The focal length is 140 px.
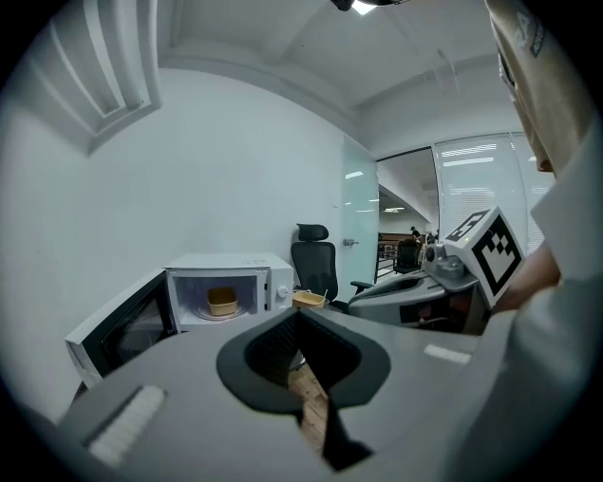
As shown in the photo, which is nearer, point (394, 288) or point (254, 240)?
point (394, 288)

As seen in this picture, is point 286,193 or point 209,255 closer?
point 209,255

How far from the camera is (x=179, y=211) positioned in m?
0.756

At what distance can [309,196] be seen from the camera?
135.0cm

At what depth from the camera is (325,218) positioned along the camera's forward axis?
148.5 cm

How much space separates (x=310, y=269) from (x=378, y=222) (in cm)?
155.1

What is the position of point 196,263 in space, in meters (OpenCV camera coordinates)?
(-0.369, 0.079, 0.434)

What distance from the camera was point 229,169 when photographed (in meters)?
0.914

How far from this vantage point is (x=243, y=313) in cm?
50.4

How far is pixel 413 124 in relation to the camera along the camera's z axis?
1.457 metres

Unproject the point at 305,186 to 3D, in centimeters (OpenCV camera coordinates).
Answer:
(3.6, -52.2, 131.3)

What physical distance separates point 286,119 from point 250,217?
104.4 cm

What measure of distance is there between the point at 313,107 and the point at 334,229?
1.658 meters

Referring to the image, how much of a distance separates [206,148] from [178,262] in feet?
2.846

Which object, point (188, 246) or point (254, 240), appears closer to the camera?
point (188, 246)

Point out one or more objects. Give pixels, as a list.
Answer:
- container [221, 301]

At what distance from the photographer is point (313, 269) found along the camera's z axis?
118.9 centimetres

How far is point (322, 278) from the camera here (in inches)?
48.50
